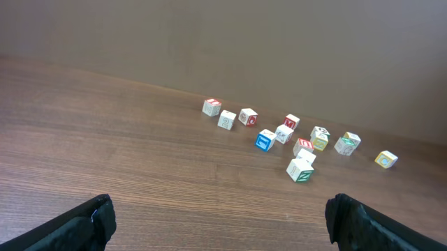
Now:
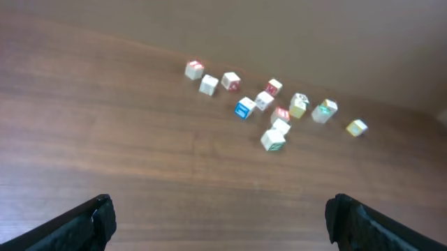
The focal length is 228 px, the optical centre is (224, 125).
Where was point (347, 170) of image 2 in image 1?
[387, 203]
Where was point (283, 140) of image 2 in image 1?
[311, 169]
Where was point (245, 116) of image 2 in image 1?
[266, 148]
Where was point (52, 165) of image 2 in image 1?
[67, 192]
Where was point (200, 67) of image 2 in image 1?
[218, 103]
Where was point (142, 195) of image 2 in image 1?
[163, 226]
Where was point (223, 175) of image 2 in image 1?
[250, 206]
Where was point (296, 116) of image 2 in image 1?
[319, 148]
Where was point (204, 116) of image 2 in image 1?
[225, 148]
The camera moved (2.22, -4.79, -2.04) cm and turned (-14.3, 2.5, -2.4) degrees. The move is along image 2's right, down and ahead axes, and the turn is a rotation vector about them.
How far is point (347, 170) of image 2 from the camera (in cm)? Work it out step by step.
In image 1: (387, 203)
Lens distortion: small
Corrected for the turn = (387, 203) rotated by (14.3, -2.5, 2.4) degrees = (362, 148)
Parallax in y = 148 - 170 = -22 px
Pixels from centre = 148 - 125 = 23 px
Depth = (focal length * move down - pixels from centre * move ahead) / parallax = (228 * (-4.79) - 23 * (-2.04)) / (-22) = (-1092.12 - (-46.92)) / (-22) = -1045.2 / (-22) = 47.5 cm
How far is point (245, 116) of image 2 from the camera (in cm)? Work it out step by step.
In image 1: (266, 148)
Lens distortion: small
Corrected for the turn = (266, 148) rotated by (14.3, -2.5, 2.4) degrees = (256, 92)
Parallax in y = 92 - 116 = -24 px
Pixels from centre = 92 - 125 = -33 px
Depth = (focal length * move down - pixels from centre * move ahead) / parallax = (228 * (-4.79) - (-33) * (-2.04)) / (-24) = (-1092.12 - 67.32) / (-24) = -1159.44 / (-24) = 48.3 cm
